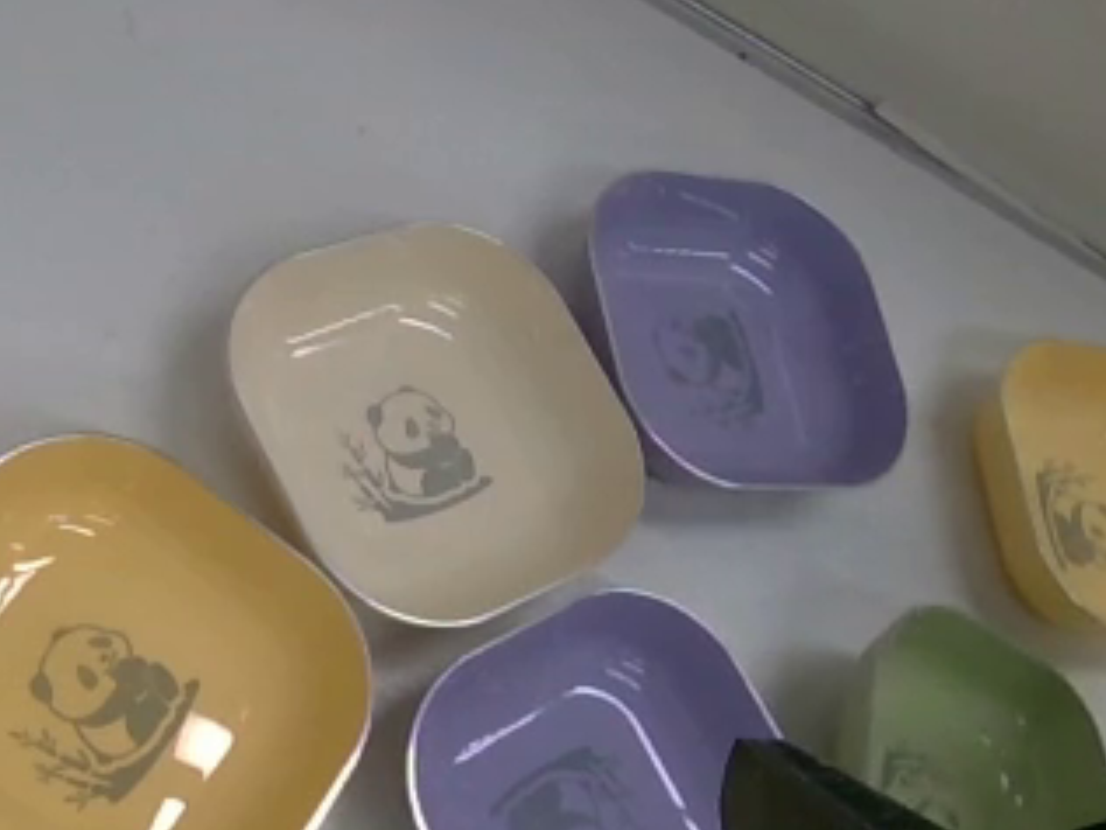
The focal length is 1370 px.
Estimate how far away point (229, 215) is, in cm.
50.6
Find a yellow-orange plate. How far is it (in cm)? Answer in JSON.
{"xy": [120, 684], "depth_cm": 42.2}
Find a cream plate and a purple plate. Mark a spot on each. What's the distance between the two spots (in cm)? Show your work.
Cream plate: at (446, 439), depth ≈ 50.4 cm
Purple plate: at (572, 740), depth ≈ 48.0 cm
Offset in the image plane ≈ 11.6 cm
Depth offset = 50.4 - 48.0 = 2.4 cm
Distance = √(offset in the image plane² + depth offset²) = √(11.6² + 2.4²) = 11.8 cm
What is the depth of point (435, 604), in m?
0.474
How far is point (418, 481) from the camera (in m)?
0.493
